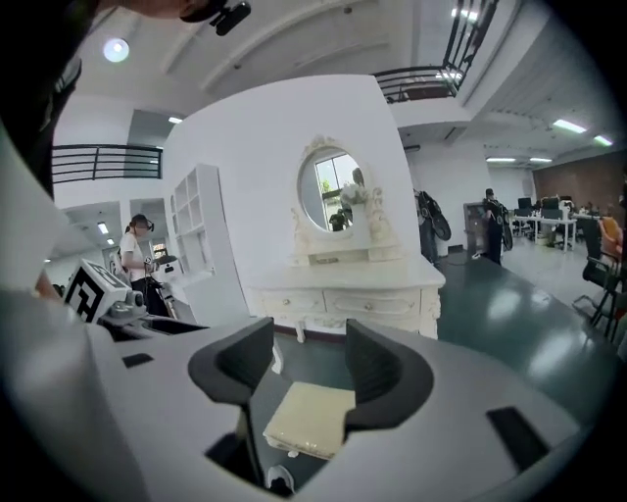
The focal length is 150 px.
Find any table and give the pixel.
x=343, y=299
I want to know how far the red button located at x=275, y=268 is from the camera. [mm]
I can't answer that: there isn't a red button in the photo.
